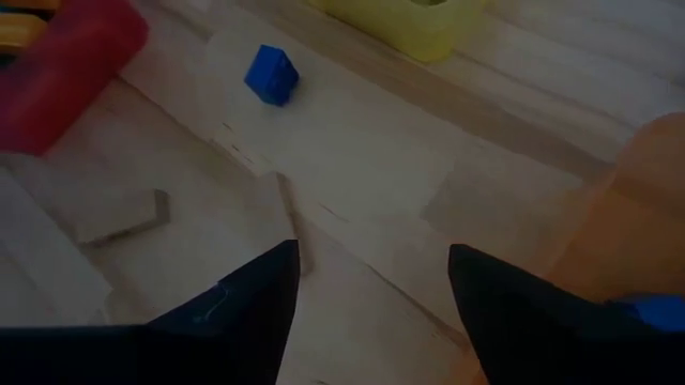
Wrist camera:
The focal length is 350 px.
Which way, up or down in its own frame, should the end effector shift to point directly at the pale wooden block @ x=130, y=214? down
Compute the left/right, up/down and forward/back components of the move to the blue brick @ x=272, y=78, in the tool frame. left by 63 mm, up by 45 mm, forward by 167 mm
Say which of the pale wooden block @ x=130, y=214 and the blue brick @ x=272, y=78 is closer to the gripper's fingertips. blue brick
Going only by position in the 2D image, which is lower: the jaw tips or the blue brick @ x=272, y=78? the jaw tips
